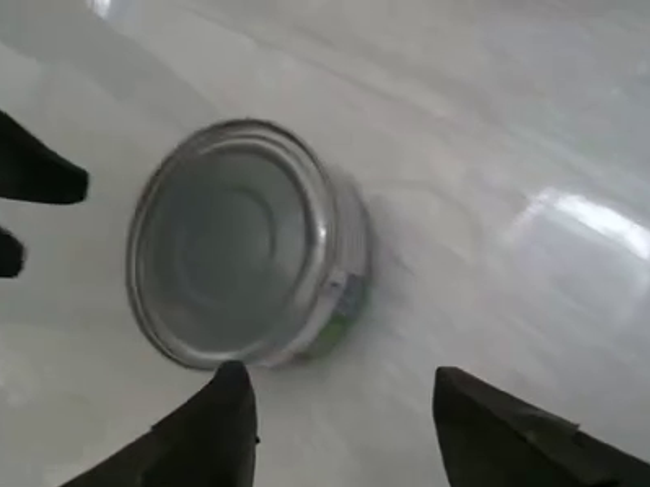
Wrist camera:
Are my finger tips less than 200 millimeters off from the tin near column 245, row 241?
=> Yes.
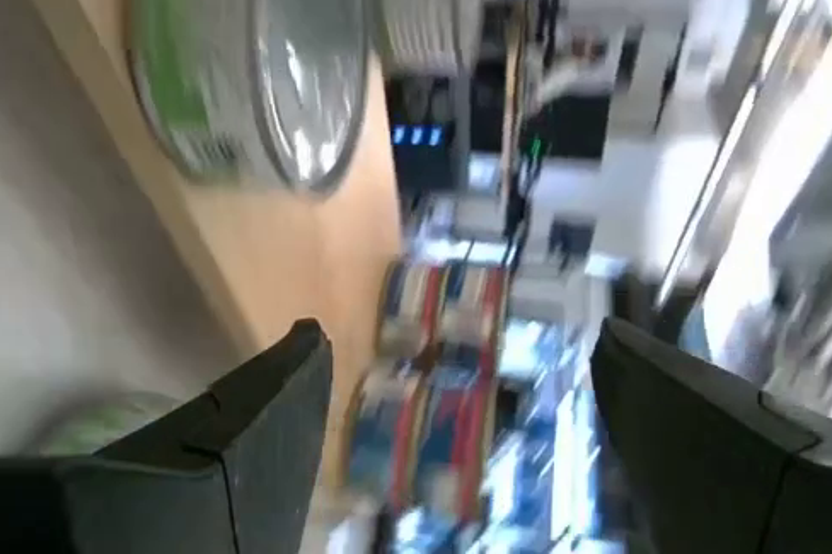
Are my finger tips less than 200 millimeters off from the shelved tin near column 260, row 60?
=> Yes.
